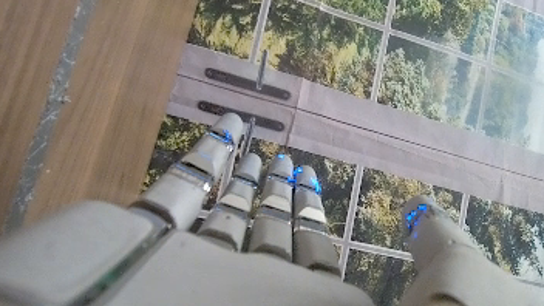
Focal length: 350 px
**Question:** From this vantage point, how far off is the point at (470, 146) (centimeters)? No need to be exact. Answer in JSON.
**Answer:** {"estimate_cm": 55}

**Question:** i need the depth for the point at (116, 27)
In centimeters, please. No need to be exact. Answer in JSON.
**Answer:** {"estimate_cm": 31}

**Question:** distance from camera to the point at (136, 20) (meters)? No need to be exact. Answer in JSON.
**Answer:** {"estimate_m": 0.34}

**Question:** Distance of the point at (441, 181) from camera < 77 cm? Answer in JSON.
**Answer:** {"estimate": true}

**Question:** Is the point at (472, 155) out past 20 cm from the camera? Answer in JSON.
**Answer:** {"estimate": true}

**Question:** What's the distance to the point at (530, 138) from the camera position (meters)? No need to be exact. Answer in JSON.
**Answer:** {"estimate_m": 0.56}

